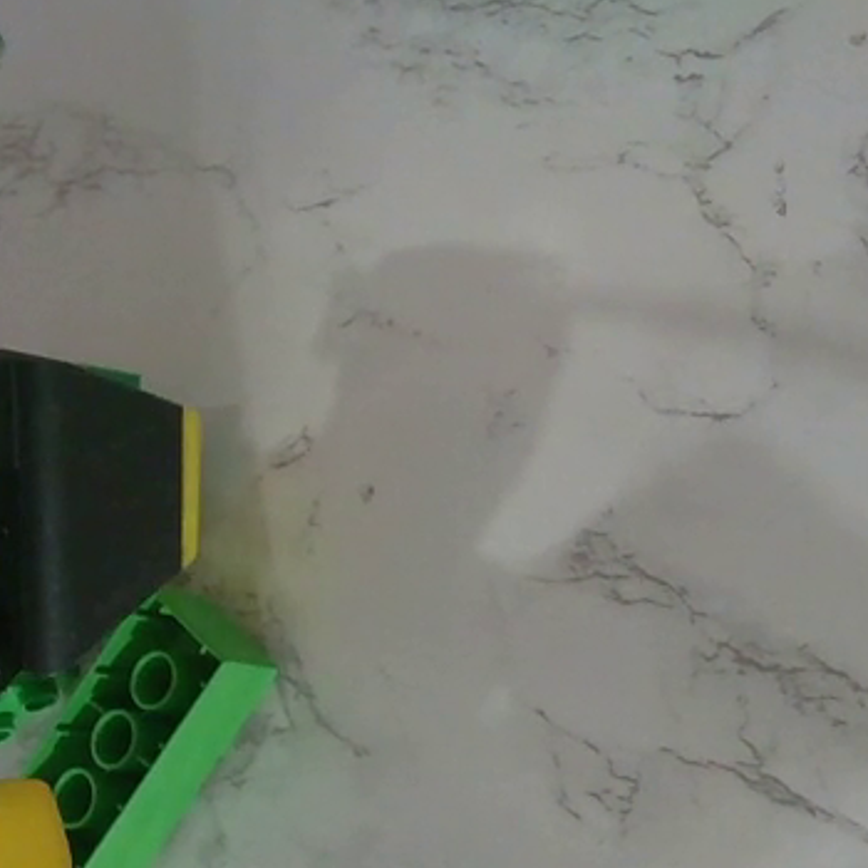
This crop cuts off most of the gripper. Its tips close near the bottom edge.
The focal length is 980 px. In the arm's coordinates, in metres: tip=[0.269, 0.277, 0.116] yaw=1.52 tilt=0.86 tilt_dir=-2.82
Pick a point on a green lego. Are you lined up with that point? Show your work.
Green lego: pixel (177, 680)
Where the gripper would land, going straight down: (758, 831)
Gap right in the picture ≈ -0.121 m
Gap up in the picture ≈ 0.030 m
Picture right, in the arm's axes = (cos(yaw), sin(yaw)) = (cos(1.52), sin(1.52)) = (0.051, 0.999)
Picture up, in the arm's axes = (-sin(yaw), cos(yaw)) = (-0.999, 0.051)
Move = gap right * picture right + gap up * picture up = -0.121 * (0.051, 0.999) + 0.030 * (-0.999, 0.051) = (-0.036, -0.119) m
New position = tip + move = (0.269, 0.277) + (-0.036, -0.119) = (0.233, 0.158) m
Length of the move = sqrt((-0.036)^2 + (-0.119)^2) = 0.124 m
Lined up (within 0.02 m)? 0.124 >= 0.02, so no
